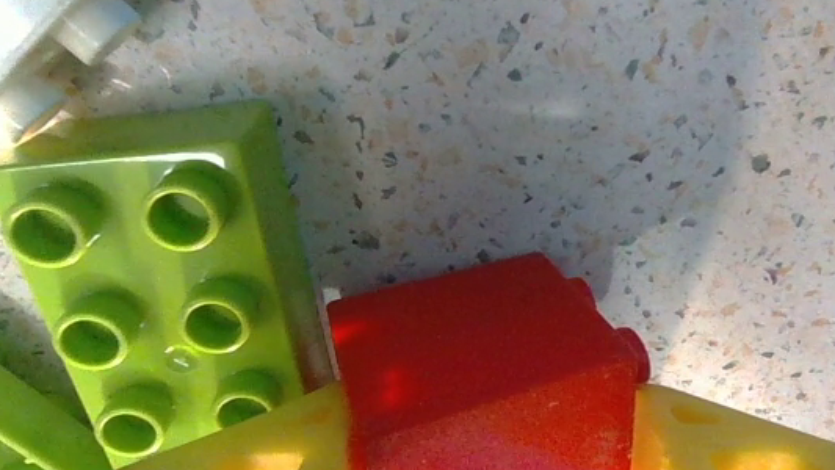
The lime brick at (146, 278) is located 0.054 metres from the end effector's fingertips.
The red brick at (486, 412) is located 0.016 metres from the end effector's fingertips.
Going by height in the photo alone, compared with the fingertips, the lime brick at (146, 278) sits higher.
